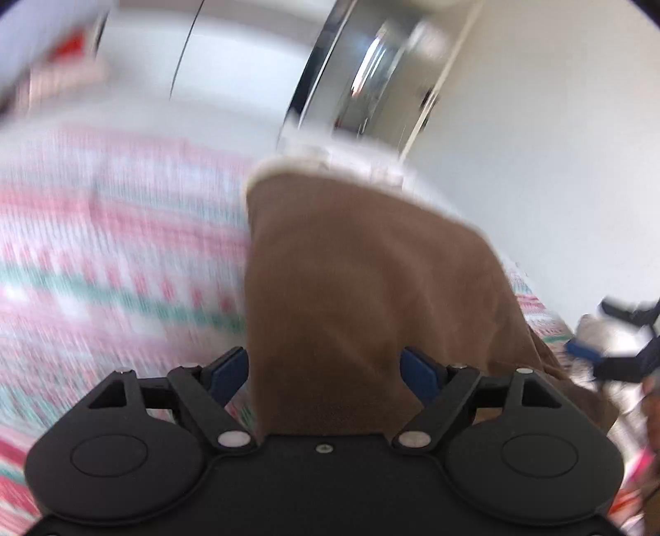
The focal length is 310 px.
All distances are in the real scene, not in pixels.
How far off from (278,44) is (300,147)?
132.6 cm

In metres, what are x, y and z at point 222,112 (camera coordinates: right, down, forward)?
(-0.401, -0.665, 1.034)

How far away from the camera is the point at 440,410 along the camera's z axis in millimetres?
73

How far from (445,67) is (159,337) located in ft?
7.843

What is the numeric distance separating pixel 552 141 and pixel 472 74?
815mm

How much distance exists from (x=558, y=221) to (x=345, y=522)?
163.0 cm

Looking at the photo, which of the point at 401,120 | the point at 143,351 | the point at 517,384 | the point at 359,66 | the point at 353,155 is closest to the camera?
the point at 517,384

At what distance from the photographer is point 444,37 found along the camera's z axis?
169.6cm

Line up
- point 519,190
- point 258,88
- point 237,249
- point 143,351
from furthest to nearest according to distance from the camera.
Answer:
point 258,88 → point 519,190 → point 237,249 → point 143,351

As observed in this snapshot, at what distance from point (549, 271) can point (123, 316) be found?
5.291 ft

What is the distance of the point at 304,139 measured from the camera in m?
1.060

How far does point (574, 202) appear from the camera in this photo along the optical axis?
106.6cm

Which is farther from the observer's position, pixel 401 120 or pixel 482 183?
pixel 401 120

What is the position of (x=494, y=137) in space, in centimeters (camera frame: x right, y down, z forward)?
(101.6, -85.0, 147.2)

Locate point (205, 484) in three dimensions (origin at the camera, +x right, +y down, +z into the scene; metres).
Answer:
(-0.022, 0.039, 0.045)

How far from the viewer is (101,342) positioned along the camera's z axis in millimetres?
194

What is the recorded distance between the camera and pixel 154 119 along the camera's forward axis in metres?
0.701

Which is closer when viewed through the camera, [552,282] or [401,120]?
[552,282]

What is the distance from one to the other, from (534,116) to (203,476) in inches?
75.06

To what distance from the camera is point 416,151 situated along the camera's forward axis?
2.073m

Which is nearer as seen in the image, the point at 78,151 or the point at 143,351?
the point at 143,351

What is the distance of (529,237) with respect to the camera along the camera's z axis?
1.308 m

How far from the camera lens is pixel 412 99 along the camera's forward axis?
202.7 cm
